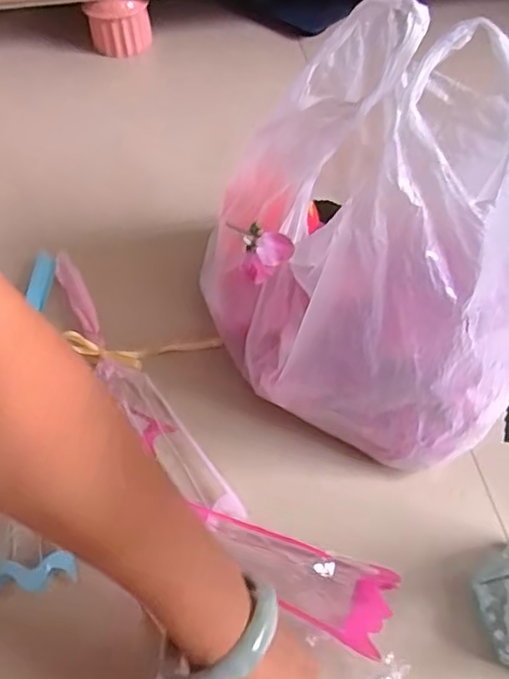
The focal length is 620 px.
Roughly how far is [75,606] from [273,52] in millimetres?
812

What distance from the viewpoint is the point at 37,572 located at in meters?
0.47

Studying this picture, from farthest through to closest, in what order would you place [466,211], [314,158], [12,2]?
[12,2], [314,158], [466,211]

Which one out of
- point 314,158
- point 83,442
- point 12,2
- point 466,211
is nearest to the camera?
point 83,442

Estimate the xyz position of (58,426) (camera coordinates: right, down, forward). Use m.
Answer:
(-0.085, 0.038, 0.273)

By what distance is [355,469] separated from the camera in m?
0.53

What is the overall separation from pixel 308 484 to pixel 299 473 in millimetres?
13

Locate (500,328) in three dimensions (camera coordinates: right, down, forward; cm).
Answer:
(16.9, -0.8, 42.5)

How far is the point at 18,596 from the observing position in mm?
475

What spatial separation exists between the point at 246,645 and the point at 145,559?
7.8 cm

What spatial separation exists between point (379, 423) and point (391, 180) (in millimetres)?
195

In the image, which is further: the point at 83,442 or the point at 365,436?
the point at 365,436

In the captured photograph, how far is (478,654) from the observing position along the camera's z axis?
445 millimetres

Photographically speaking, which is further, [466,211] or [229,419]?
[229,419]

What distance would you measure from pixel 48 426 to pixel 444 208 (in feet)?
0.84

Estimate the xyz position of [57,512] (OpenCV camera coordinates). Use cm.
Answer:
(-8.8, 7.7, 28.3)

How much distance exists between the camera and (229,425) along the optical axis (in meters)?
0.56

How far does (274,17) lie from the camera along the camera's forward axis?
92.0 cm

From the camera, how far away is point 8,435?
269 millimetres

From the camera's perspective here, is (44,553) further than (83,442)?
Yes

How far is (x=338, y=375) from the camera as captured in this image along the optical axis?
449mm

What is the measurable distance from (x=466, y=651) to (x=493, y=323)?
0.763ft

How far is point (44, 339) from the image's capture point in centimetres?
27.6
